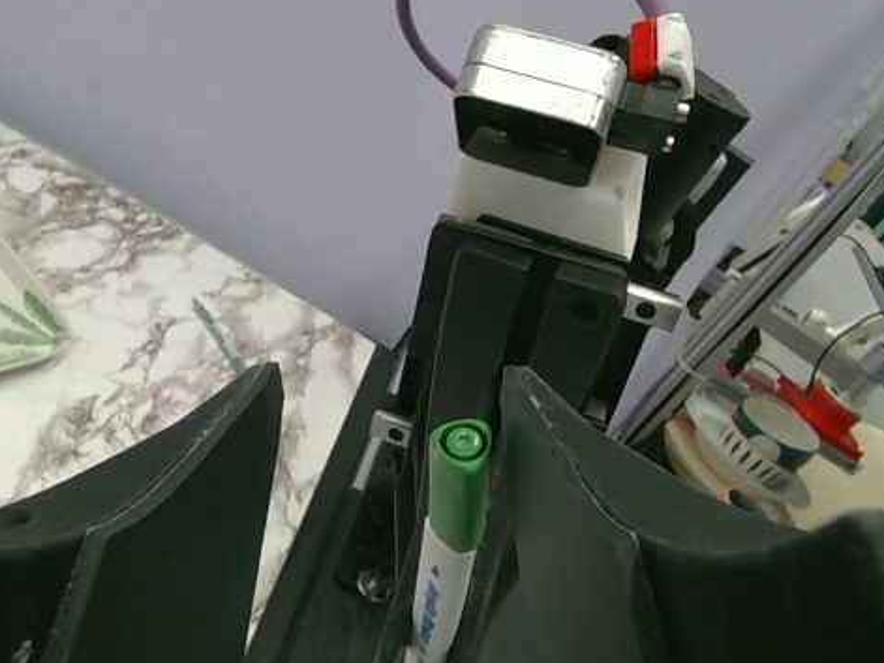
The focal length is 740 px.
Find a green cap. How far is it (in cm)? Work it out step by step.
Position in the image: (460, 444)
Edge pixels: (430, 486), (487, 486)
Apparent size = 487 - 430 = 57 px
True size ~ 1.1 cm
Distance = focal length * true size / apparent size = 740 * 1.1 / 57 = 14.3 cm
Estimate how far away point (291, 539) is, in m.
0.618
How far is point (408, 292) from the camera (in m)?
0.932
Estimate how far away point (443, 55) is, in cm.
81.2
